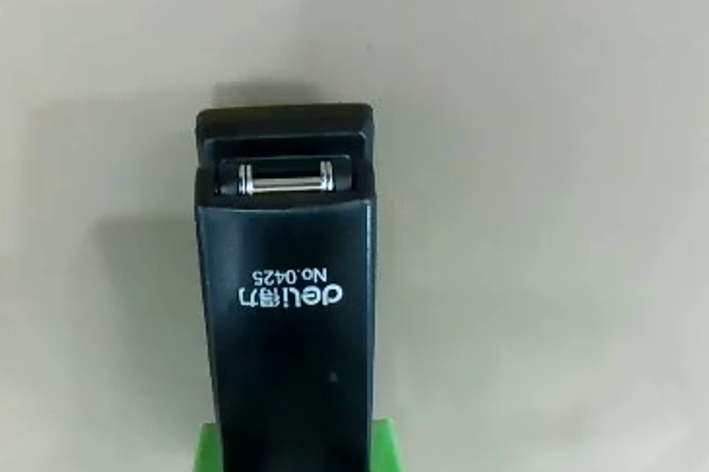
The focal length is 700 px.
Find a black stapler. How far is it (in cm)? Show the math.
Pixel: (290, 370)
Edges: (211, 372), (372, 371)
Size in pixels = √((372 − 211)² + (372 − 371)²) = 161 px
Actual size ≈ 2.7 cm
Depth = focal length × actual size ÷ size in pixels = 700 × 2.7 ÷ 161 = 11.7 cm
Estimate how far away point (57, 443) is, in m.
0.206
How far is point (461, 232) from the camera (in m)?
0.156
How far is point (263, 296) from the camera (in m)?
0.110
